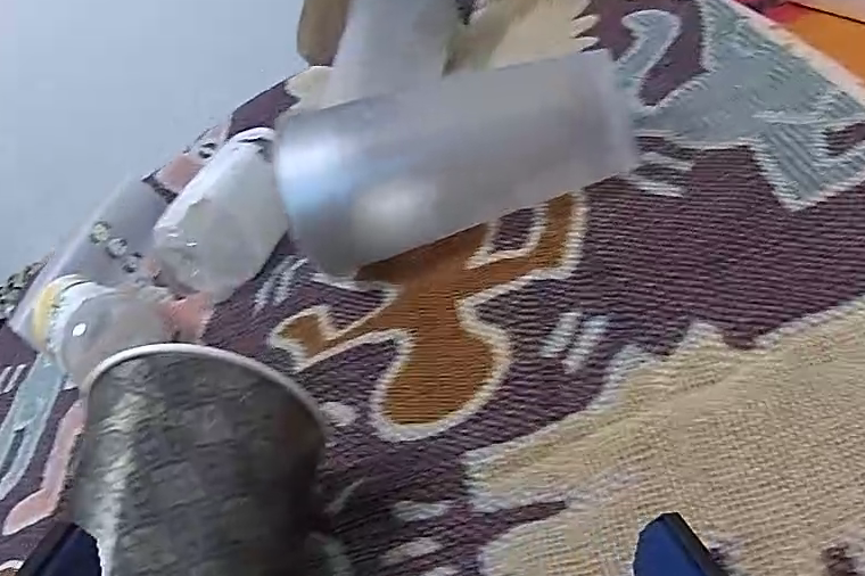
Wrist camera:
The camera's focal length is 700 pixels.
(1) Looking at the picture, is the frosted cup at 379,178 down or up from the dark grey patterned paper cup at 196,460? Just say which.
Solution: Up.
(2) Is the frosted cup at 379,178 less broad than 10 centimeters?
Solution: Yes.
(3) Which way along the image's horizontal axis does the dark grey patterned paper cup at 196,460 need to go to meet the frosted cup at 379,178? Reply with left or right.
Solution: Right.
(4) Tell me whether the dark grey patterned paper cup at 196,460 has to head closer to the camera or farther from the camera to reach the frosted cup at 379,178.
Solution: Farther.
